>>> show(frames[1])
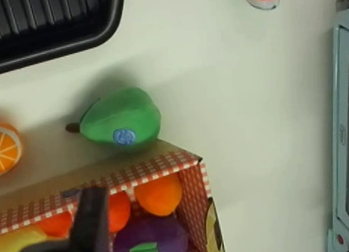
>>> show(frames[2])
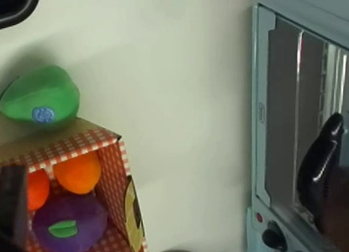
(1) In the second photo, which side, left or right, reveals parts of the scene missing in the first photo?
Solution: right
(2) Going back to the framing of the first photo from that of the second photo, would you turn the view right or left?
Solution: left
